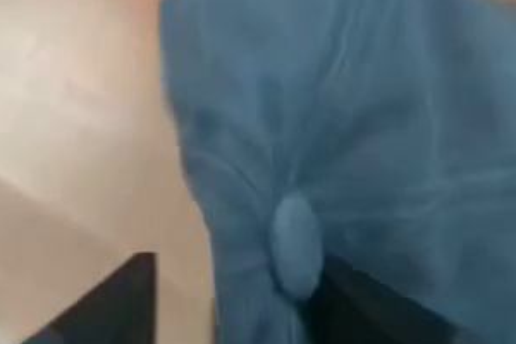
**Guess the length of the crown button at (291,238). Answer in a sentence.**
The length of the crown button at (291,238) is about 22 mm.

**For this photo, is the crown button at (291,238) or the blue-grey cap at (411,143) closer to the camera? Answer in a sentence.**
Looking at the crown button at (291,238) and the blue-grey cap at (411,143), the camera sits closer to the crown button.

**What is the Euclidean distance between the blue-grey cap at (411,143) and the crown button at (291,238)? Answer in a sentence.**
The blue-grey cap at (411,143) and the crown button at (291,238) are 47 mm apart.

